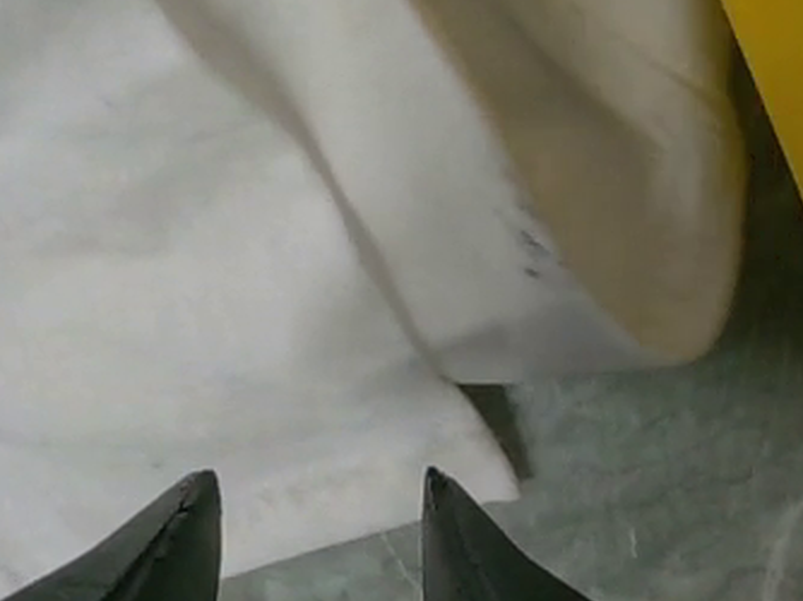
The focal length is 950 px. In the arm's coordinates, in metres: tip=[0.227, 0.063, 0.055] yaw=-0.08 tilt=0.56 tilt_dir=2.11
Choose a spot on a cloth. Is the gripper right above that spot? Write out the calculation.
Cloth: pixel (39, 162)
Where the gripper would land: (394, 396)
Error right in the picture ≈ -0.069 m
Error up in the picture ≈ 0.042 m
Picture right, in the arm's axes = (cos(yaw), sin(yaw)) = (cos(-0.08), sin(-0.08)) = (0.997, -0.080)
Picture up, in the arm's axes = (-sin(yaw), cos(yaw)) = (0.080, 0.997)
Move = error right × picture right + error up × picture up = -0.069 × (0.997, -0.080) + 0.042 × (0.080, 0.997) = (-0.065, 0.047) m
Target = tip + move = (0.227, 0.063) + (-0.065, 0.047) = (0.162, 0.110) m
Length of the move = √((-0.065)² + 0.047²) = 0.080 m
Lined up (within 0.02 m)? 0.080 ≥ 0.02, so no
